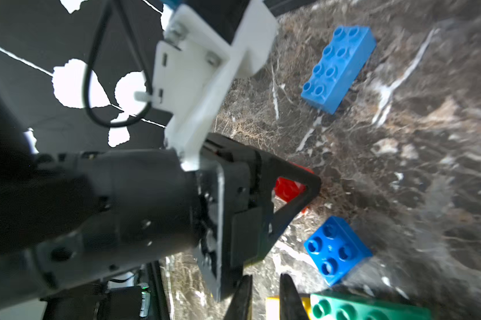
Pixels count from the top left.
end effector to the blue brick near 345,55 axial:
11.9 cm
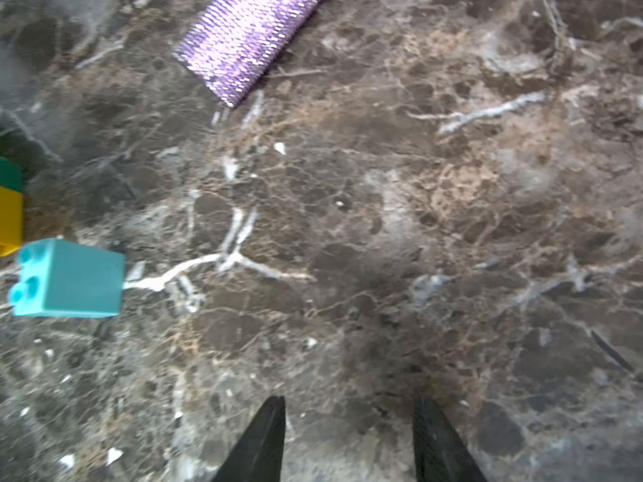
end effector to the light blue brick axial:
6.2 cm
